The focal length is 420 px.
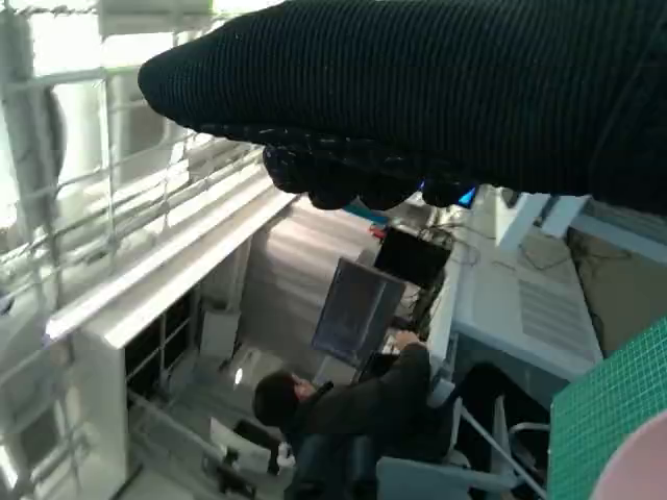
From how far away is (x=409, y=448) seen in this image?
4.383 feet

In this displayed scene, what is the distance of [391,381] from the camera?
1.36 meters

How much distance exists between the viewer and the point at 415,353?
1442mm

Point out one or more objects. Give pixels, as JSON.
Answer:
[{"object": "person", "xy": [345, 418]}]

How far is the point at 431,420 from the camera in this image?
1.40 m
